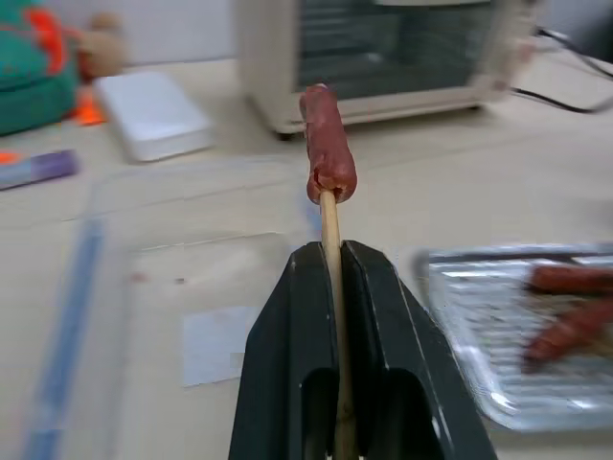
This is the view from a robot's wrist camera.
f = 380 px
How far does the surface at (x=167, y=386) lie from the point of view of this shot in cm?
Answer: 20.2 cm
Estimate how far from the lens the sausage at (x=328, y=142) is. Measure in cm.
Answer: 12.2 cm
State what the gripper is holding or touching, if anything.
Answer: The gripper is holding a wooden stick with a sausage on its end.
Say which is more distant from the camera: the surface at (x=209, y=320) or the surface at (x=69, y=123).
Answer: the surface at (x=69, y=123)
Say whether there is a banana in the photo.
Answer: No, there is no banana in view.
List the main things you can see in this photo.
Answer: Sausages, wooden stick, black gripper, metal tray, clear plastic container, toaster oven, white box, purple-capped tube, green and orange item, black cord
